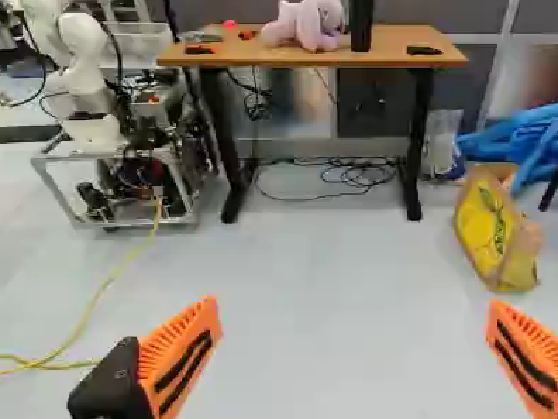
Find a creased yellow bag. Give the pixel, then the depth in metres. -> x=491, y=234, 1.16 metres
